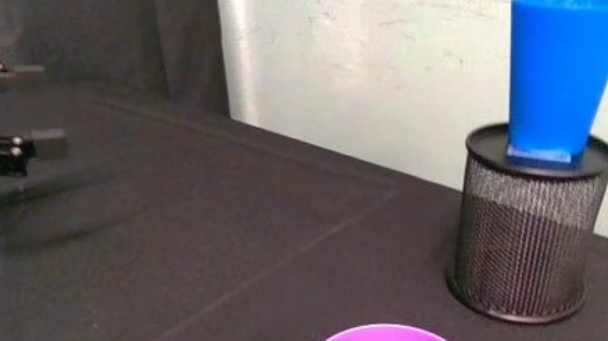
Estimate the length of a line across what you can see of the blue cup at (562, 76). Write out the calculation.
Actual size ≈ 4.9 cm
Endpoints: (511, 74), (606, 79)
Size in pixels = √((606 − 511)² + (79 − 74)²) = 95 px
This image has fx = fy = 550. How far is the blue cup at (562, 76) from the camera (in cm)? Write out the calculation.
Depth = focal length × actual size / size in pixels = 550 × 4.9 / 95 = 28.4 cm
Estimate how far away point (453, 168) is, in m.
0.814
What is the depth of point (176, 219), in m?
0.442
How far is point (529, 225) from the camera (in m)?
0.298
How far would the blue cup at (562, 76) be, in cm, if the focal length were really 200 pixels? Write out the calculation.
Depth = focal length × actual size / size in pixels = 200 × 4.9 / 95 = 10.3 cm
